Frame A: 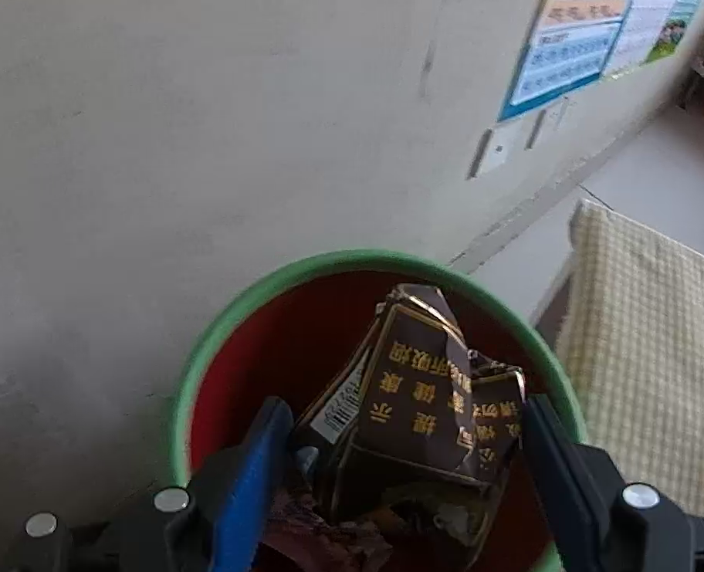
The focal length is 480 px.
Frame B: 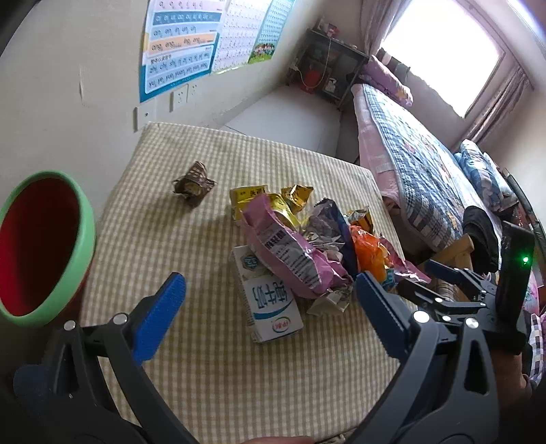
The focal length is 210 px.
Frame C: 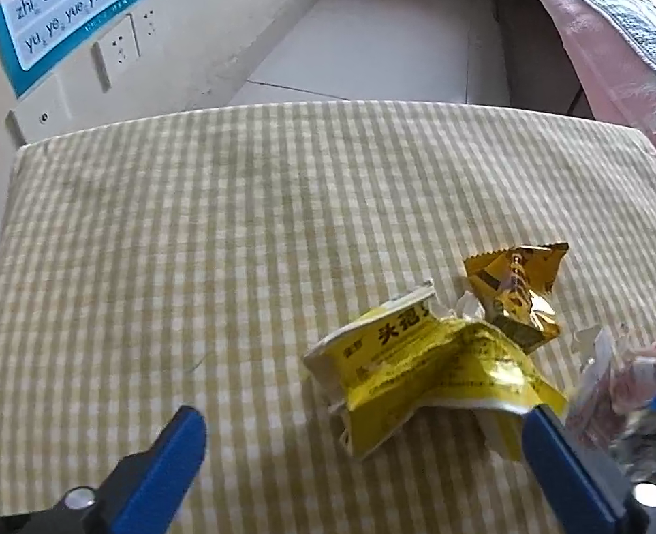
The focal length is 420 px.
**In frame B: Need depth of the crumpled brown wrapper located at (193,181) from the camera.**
262 mm

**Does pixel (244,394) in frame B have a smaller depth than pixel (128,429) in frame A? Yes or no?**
yes

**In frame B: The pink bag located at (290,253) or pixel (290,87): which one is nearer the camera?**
the pink bag located at (290,253)

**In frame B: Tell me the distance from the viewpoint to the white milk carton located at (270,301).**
209 mm

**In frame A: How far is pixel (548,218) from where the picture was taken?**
1112 mm

